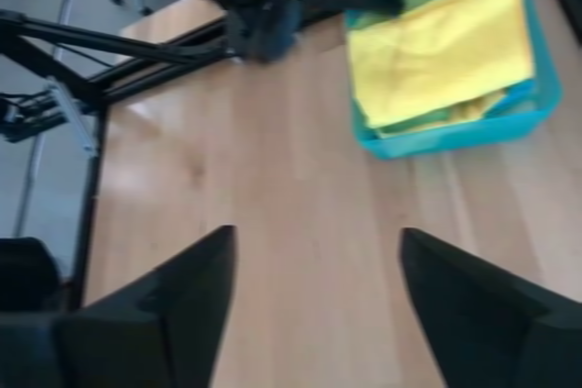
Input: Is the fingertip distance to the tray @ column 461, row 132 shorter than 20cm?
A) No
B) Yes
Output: A)
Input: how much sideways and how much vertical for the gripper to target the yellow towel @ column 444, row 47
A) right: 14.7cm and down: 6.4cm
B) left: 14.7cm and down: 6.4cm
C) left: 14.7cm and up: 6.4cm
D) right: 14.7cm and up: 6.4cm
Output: D)
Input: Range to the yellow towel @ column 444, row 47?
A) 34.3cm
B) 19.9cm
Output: A)
